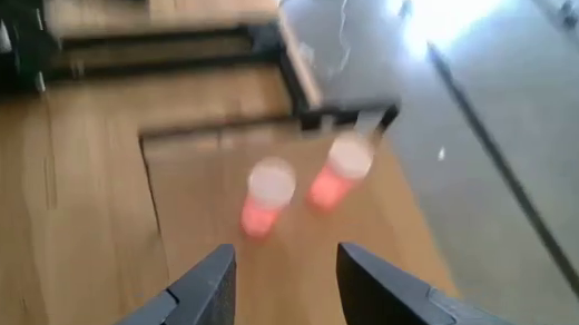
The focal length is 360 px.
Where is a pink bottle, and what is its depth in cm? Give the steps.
Pixel: (271, 178)
Edges: (247, 194), (289, 202)
Apparent size = sqrt((289 - 247)^2 + (202 - 194)^2) = 43 px
Physical size ≈ 2.3 cm
Depth = focal length * physical size / apparent size = 360 * 2.3 / 43 = 19.3 cm
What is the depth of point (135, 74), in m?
0.473
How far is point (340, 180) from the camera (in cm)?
22.7
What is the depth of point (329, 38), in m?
1.829
